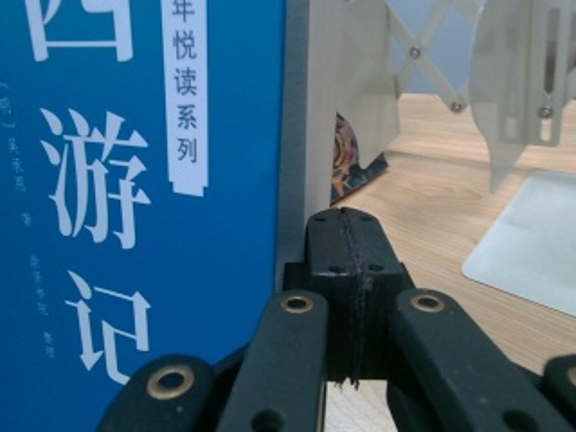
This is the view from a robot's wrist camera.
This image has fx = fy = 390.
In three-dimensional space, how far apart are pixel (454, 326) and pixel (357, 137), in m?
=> Approx. 0.293 m
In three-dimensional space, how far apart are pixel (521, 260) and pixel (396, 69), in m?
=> Approx. 0.202 m
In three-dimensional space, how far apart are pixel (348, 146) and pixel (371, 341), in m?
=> Approx. 0.289 m
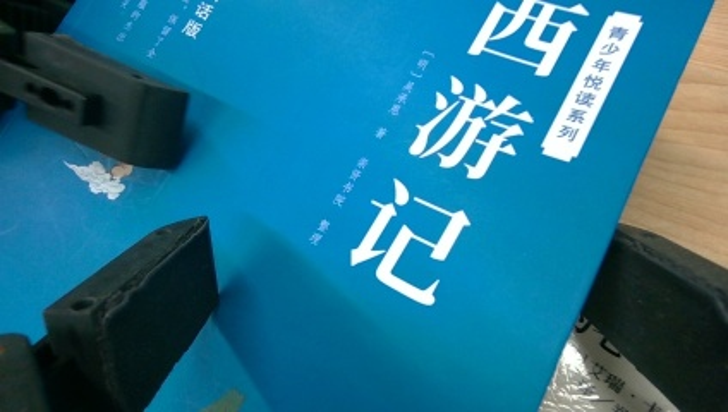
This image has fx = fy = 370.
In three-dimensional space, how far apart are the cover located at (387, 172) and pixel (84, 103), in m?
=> Approx. 0.074 m
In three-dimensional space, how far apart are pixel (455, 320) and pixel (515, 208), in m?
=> Approx. 0.025 m
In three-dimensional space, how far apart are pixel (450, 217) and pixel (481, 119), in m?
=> Approx. 0.024 m
